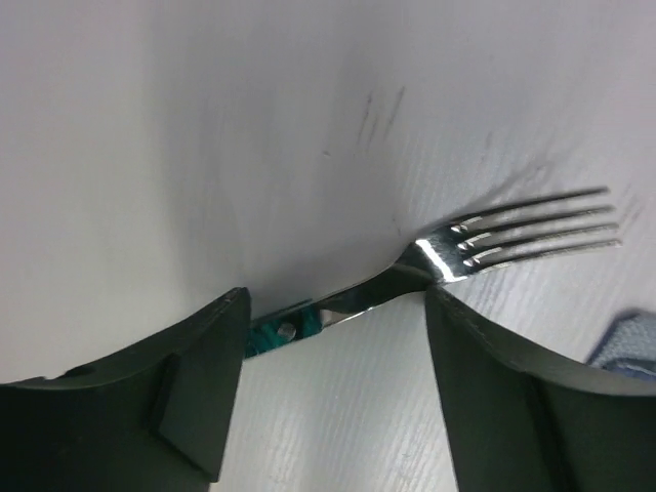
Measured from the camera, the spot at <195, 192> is 13.9 centimeters away.
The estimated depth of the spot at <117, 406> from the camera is 6.2 centimeters.
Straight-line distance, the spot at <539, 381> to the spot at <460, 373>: 4.1 centimeters.
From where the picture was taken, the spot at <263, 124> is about 12.9 centimeters away.
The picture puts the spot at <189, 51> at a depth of 12.3 centimeters.
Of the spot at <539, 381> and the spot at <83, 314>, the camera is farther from the spot at <83, 314>.
